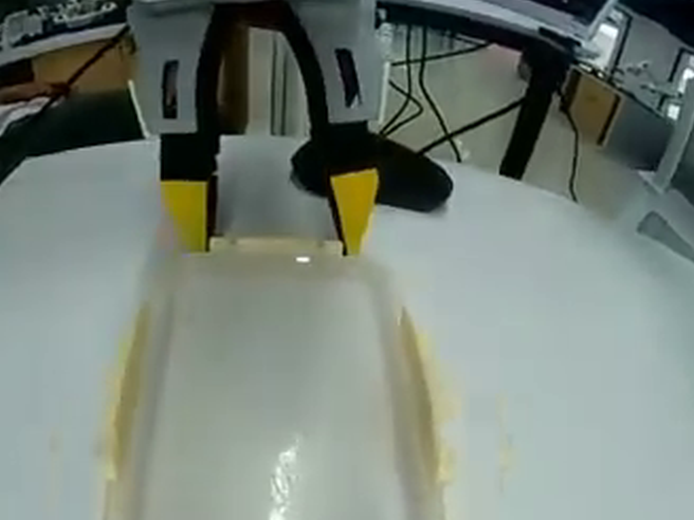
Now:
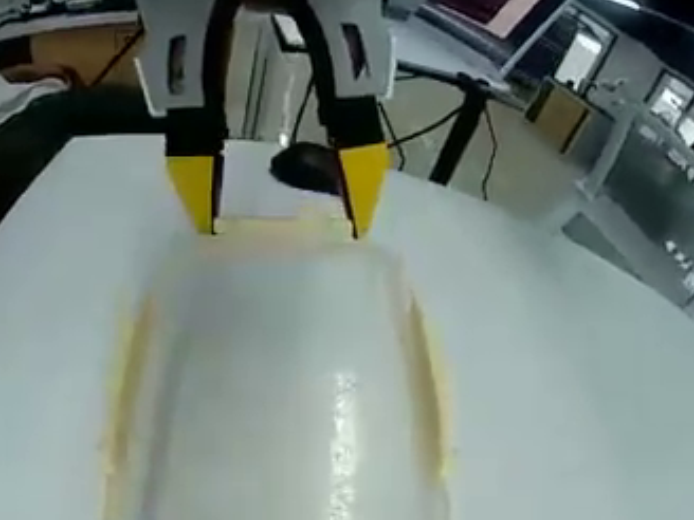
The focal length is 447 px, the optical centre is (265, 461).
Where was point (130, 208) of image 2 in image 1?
[64, 257]
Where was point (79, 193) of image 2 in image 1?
[2, 241]
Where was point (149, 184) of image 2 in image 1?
[100, 214]
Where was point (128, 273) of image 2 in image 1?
[40, 388]
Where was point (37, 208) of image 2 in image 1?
out of view
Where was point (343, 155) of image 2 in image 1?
moved
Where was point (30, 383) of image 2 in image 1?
out of view
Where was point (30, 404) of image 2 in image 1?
out of view
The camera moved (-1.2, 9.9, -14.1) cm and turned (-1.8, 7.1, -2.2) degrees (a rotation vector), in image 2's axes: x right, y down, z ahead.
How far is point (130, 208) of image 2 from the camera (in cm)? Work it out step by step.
Match in image 1: (64, 257)
Lens distortion: too large to triangulate
Depth by eye ≈ 33.1 cm
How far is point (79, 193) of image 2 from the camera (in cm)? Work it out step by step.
Match in image 1: (2, 241)
Lens distortion: too large to triangulate
Depth by eye ≈ 33.6 cm
